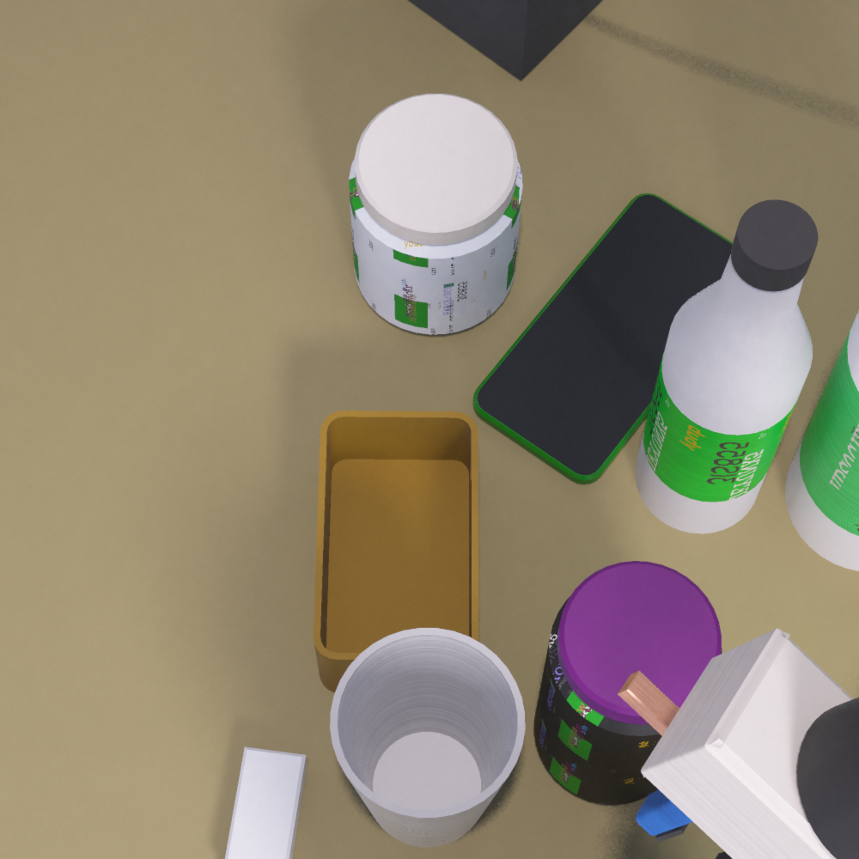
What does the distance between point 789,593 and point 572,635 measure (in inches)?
7.59

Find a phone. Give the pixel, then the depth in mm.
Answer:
[601, 340], 955 mm

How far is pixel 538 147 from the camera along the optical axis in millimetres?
1010

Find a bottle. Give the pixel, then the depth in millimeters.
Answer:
(730, 377), 784 millimeters

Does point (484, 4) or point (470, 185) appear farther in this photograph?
point (484, 4)

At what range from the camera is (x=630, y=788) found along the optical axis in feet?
2.75

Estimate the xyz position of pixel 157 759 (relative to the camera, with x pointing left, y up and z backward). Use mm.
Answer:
(122, -149, -877)

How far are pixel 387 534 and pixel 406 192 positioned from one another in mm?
162

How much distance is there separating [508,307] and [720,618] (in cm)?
18.9

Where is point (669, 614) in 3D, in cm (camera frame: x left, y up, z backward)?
(-9.3, -7.2, -75.8)

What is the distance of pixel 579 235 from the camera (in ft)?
3.24

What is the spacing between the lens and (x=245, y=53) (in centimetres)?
103.3

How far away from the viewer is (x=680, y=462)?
860 millimetres

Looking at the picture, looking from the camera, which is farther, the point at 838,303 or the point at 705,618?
the point at 838,303

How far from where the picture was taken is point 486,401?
941 millimetres

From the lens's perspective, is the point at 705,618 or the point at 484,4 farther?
the point at 484,4

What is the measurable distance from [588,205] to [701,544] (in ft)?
0.62

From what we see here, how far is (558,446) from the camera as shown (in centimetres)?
93.2

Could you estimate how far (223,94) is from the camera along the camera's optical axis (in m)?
1.02
